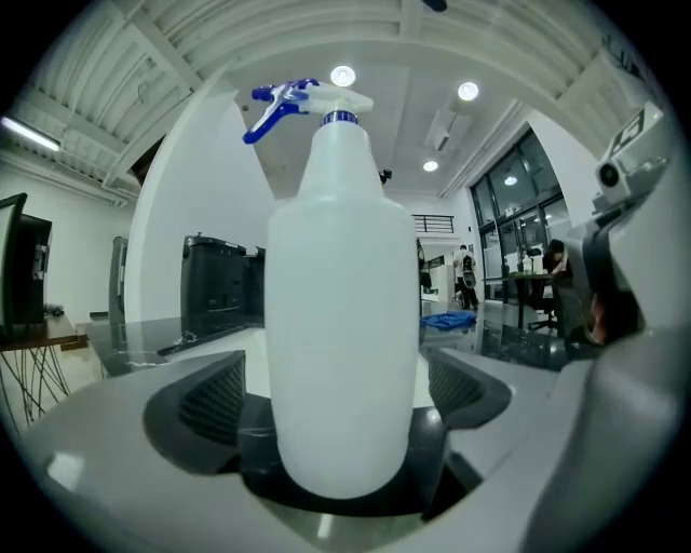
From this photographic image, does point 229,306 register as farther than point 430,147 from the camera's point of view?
No

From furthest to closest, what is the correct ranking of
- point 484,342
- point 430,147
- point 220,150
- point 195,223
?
point 430,147 > point 220,150 > point 195,223 > point 484,342

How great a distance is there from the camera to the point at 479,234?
4.889m

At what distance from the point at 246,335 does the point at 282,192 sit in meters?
7.248

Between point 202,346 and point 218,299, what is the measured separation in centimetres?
107.7

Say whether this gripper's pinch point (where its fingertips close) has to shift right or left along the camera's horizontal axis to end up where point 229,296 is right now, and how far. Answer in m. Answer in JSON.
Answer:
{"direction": "left", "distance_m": 0.974}

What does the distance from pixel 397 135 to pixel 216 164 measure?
217.97 inches

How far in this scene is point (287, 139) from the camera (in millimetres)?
4438

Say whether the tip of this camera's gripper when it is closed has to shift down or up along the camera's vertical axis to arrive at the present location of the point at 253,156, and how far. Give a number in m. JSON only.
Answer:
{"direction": "up", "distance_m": 2.303}

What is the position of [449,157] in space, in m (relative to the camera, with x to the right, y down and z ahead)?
(3.968, -4.527, 4.710)

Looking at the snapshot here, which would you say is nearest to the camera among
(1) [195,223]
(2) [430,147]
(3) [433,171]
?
(1) [195,223]

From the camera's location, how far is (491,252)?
443.7 centimetres

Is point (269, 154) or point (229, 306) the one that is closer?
point (229, 306)

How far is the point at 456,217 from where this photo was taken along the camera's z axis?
585.4 centimetres

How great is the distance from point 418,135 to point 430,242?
155.32 inches

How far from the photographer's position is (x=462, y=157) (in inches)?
171.49

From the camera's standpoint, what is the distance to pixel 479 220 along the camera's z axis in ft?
15.884

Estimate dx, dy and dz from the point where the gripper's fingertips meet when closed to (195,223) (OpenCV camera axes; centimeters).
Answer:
(-140.0, -55.6, 106.1)

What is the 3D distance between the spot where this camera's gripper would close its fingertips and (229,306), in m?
1.463

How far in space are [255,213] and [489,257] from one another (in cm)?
691.4

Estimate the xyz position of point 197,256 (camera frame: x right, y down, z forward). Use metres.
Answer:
(-1.061, -0.145, 0.932)

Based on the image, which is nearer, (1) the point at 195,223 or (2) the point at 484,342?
(2) the point at 484,342

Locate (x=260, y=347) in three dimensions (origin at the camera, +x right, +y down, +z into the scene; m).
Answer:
(-0.176, 0.149, 0.305)

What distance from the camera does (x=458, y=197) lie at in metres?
5.505

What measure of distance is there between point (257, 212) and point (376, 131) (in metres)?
4.721

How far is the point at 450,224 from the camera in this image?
19.993 ft

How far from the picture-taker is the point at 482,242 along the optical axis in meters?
4.866
